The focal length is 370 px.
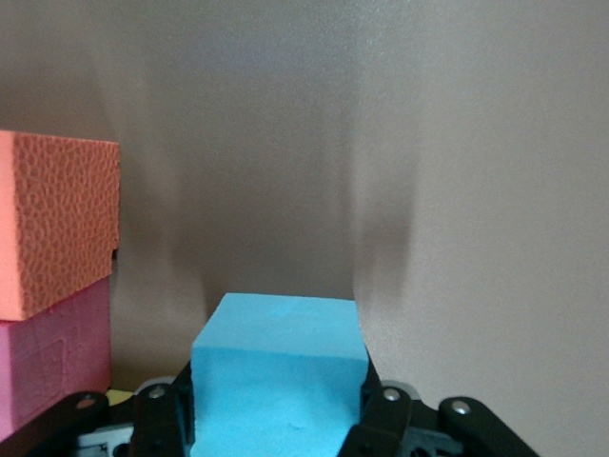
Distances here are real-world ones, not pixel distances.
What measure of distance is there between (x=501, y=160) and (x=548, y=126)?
2.4cm

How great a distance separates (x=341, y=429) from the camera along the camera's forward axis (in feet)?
0.396

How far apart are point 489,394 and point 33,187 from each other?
0.212m

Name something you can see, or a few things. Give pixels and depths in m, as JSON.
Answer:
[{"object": "blue cube", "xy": [281, 376], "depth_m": 0.119}, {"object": "deep pink cube", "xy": [52, 357], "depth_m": 0.139}]

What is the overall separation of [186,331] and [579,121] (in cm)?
20.2

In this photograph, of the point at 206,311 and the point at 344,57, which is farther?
the point at 206,311

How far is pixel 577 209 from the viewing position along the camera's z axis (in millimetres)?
165

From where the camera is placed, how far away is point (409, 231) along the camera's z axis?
168mm

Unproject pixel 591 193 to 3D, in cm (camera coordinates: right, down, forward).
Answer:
(12.7, -1.7, 16.4)

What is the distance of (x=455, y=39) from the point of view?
15.3cm

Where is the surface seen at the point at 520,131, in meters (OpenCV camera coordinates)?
(0.093, -0.044, 0.159)

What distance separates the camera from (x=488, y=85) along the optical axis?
15.6 centimetres

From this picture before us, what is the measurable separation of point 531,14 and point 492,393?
17.3 centimetres

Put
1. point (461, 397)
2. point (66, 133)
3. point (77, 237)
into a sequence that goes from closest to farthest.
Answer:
point (461, 397) < point (77, 237) < point (66, 133)

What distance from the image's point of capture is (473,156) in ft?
0.530

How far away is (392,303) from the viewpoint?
174mm

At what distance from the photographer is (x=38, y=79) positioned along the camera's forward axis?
158 millimetres
